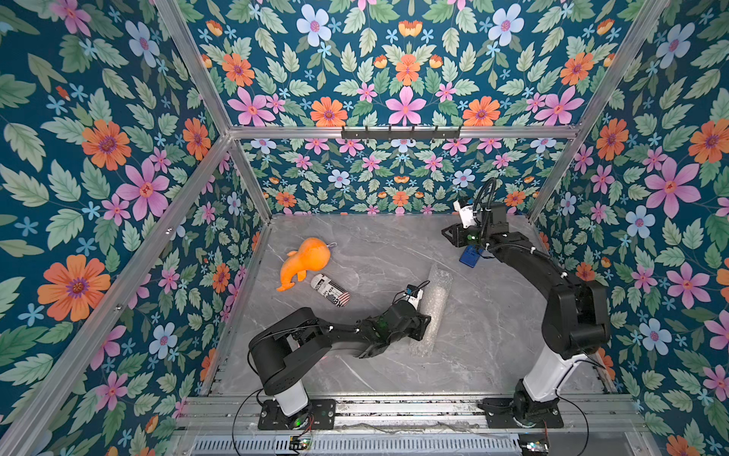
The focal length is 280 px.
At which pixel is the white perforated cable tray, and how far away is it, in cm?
(204, 442), 71.8 cm
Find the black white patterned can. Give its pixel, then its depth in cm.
(326, 287), 96.7 cm
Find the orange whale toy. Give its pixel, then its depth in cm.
(314, 255), 101.2 cm
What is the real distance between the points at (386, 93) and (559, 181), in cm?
74.4
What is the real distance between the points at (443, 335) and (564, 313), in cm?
46.3
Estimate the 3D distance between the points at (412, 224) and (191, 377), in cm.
92.1
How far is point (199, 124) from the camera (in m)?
0.837
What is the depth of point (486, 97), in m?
0.875
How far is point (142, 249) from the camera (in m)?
0.623
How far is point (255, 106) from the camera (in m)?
0.890
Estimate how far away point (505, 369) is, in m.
0.833
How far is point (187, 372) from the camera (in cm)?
79.5
